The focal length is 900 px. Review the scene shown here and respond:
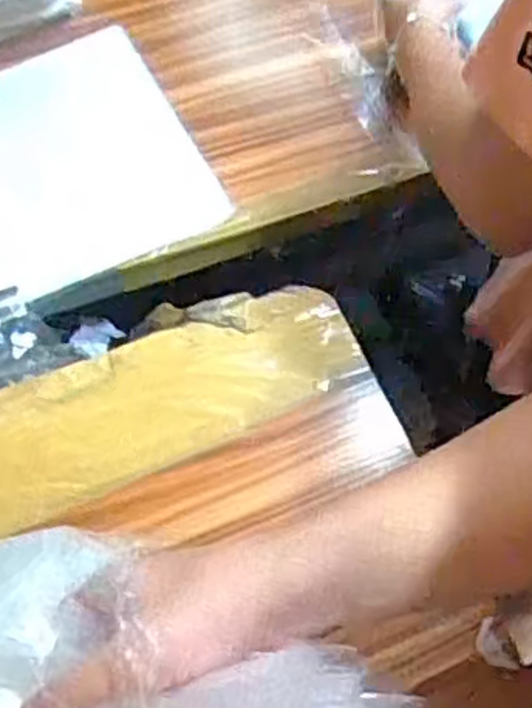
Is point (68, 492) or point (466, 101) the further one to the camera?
point (68, 492)

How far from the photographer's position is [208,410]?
60.6cm

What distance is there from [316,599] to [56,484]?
24.4 cm

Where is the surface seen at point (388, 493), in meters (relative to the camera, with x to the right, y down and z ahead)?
(0.056, 0.063, 0.405)

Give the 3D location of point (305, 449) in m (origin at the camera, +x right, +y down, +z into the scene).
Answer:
(0.026, 0.062, 0.591)

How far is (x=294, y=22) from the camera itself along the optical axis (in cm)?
78.2

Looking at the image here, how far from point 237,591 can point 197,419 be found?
0.221m

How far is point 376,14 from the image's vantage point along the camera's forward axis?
767mm

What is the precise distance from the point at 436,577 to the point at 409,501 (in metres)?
0.035

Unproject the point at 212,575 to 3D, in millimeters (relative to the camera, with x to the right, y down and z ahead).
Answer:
(-23, 97, 398)

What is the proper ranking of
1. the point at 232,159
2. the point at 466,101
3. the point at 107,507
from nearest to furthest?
1. the point at 466,101
2. the point at 107,507
3. the point at 232,159

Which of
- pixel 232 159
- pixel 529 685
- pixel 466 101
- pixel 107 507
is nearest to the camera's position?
pixel 466 101

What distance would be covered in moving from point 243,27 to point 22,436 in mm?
412

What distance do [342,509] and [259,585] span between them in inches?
1.96

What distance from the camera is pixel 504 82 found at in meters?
0.418

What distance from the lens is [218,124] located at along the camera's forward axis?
0.730 meters

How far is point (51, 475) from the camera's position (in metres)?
0.588

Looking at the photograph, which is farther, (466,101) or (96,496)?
(96,496)

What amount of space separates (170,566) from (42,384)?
0.247m

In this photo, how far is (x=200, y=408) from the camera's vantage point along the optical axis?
607 millimetres

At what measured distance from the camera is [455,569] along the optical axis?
397mm

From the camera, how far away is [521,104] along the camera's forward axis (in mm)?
417

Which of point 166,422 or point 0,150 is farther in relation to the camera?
point 0,150
